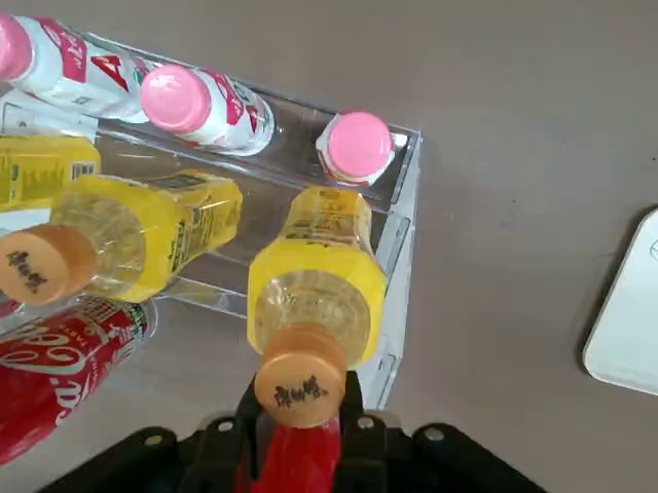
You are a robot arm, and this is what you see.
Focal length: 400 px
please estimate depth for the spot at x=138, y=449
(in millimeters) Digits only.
99
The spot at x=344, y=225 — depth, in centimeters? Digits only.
23.3
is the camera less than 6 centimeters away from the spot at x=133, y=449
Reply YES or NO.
NO
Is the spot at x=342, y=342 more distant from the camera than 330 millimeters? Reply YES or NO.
NO
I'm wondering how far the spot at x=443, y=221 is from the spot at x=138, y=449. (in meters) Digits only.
0.405
